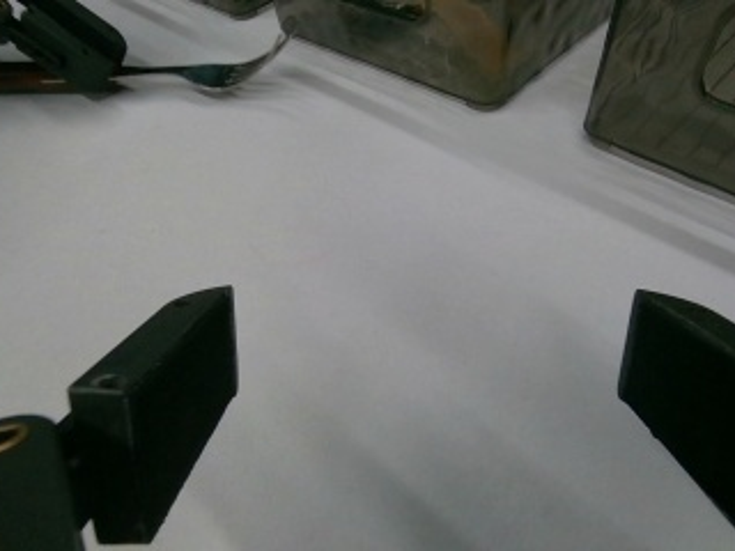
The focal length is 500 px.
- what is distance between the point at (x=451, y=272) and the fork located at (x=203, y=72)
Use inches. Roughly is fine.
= 7
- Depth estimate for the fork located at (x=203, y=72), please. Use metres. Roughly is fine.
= 0.26
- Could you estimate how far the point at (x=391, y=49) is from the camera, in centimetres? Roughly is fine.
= 23
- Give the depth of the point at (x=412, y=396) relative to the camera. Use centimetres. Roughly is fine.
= 14
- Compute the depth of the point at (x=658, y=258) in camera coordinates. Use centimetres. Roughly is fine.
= 16
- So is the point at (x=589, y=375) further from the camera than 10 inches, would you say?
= No.
